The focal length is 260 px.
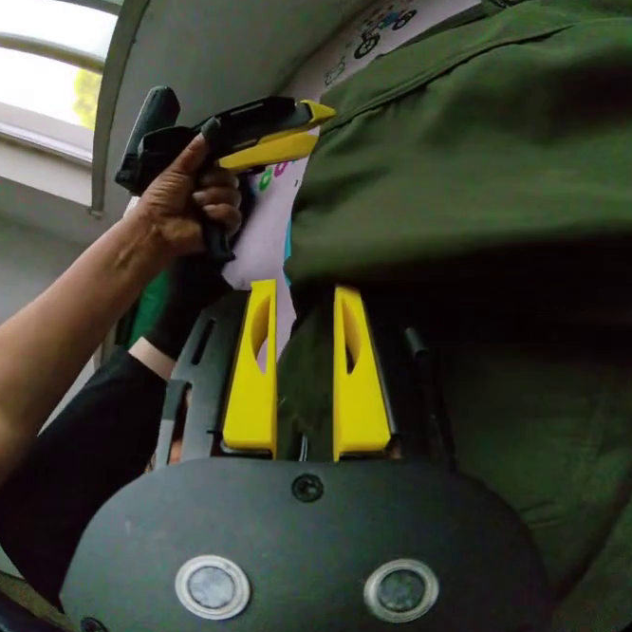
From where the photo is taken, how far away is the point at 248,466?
0.166 ft

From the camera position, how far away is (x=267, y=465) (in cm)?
5.1

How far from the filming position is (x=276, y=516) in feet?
0.143

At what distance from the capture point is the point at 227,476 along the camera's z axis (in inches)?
1.91
